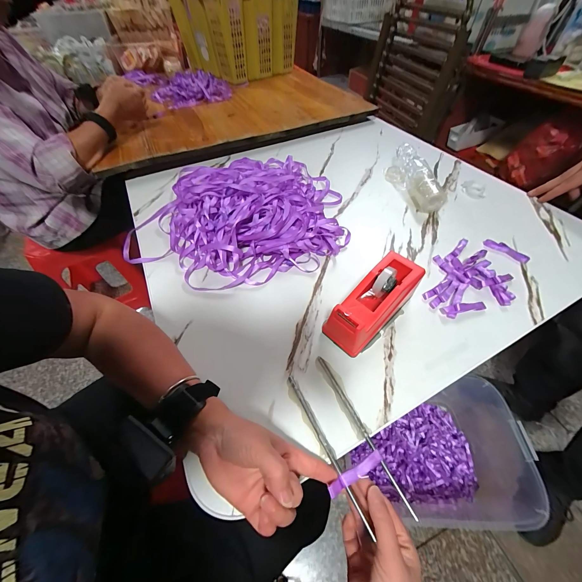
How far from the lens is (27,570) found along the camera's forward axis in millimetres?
161

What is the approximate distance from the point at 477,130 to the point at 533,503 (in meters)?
1.51

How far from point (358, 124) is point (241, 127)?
0.38 m

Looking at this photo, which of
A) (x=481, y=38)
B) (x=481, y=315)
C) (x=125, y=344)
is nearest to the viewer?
(x=125, y=344)

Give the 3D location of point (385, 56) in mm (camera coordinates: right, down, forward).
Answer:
(527, -1312, 1367)

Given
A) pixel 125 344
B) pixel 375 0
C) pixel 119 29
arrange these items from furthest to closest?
pixel 375 0 → pixel 119 29 → pixel 125 344

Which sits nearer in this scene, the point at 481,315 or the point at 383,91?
the point at 481,315

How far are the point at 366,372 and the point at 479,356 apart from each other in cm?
15.7

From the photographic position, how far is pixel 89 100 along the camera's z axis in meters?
0.75

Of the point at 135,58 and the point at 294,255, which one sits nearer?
the point at 294,255

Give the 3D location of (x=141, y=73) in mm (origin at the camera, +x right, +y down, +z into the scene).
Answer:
(-643, -933, 1050)

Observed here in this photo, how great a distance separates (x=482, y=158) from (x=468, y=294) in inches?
50.97

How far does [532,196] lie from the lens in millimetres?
536

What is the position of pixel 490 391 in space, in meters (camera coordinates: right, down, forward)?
(0.766, 0.384, 0.939)

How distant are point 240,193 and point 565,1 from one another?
1733 mm

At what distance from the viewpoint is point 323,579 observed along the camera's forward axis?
26.71 inches

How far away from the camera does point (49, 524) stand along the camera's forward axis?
0.18m

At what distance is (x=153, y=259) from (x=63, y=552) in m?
0.40

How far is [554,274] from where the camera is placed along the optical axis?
41.0 centimetres

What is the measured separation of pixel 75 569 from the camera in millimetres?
177

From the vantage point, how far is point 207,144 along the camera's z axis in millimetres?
652

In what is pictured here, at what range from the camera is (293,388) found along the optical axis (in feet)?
1.03

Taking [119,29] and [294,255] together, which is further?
[119,29]
